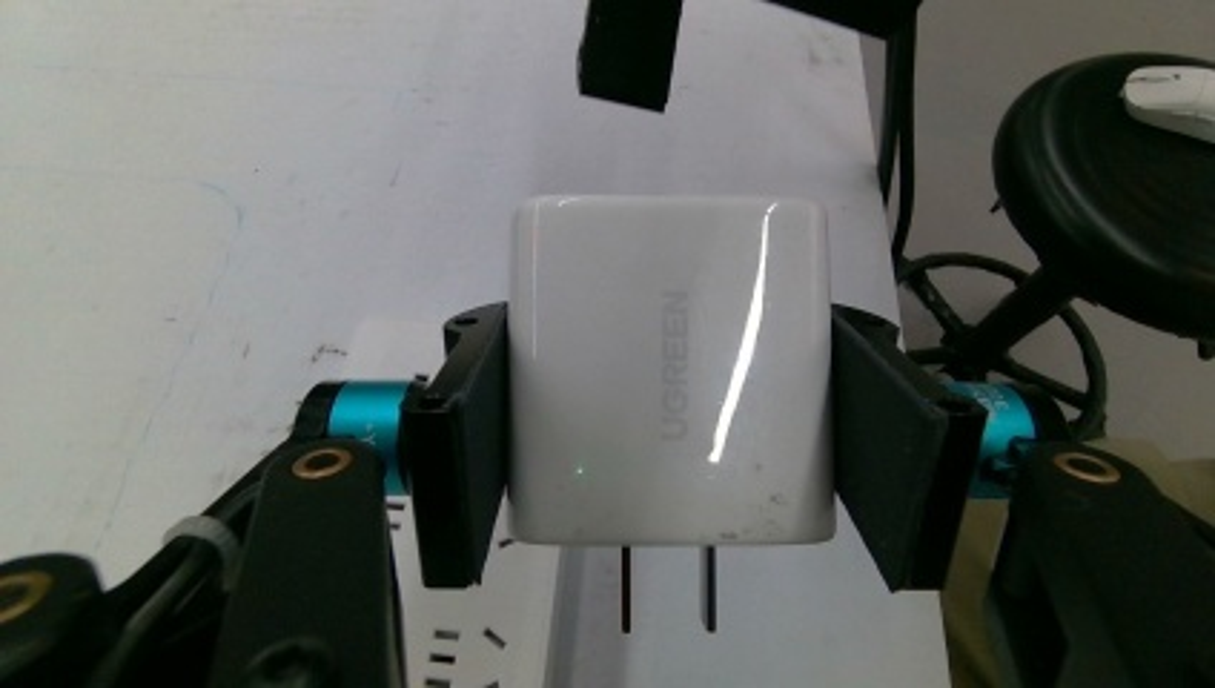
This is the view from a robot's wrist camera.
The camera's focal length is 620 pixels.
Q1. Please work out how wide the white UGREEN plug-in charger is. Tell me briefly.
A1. Probably around 45 mm.

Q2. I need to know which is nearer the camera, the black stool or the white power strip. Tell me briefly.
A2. The white power strip is nearer the lens.

